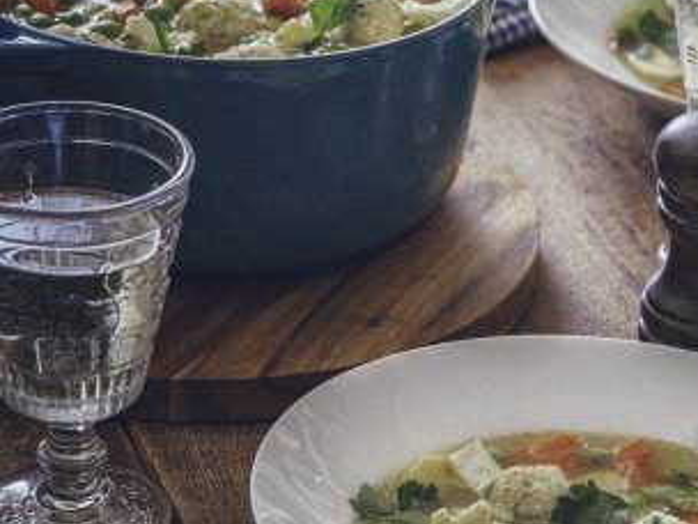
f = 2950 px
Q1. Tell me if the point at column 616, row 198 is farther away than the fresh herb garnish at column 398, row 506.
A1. yes

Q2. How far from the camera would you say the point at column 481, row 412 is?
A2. approx. 1.093 metres

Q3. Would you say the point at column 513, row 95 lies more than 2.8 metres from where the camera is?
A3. no

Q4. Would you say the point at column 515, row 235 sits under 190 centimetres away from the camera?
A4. yes

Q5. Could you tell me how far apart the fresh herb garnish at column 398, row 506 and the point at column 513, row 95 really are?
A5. approx. 0.396 metres

